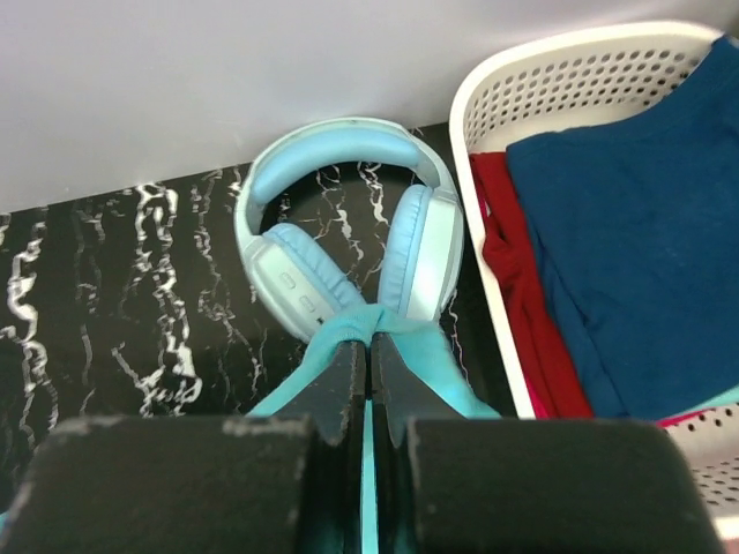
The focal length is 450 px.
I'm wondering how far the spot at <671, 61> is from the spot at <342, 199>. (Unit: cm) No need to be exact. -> 30 centimetres.
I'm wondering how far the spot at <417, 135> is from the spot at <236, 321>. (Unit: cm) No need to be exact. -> 24 centimetres.
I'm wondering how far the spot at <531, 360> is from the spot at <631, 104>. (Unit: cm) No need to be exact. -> 27 centimetres.
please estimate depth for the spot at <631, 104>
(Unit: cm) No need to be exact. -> 41 centimetres.
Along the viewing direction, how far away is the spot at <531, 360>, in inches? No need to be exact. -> 12 inches.
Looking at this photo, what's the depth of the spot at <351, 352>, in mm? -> 120 millimetres.
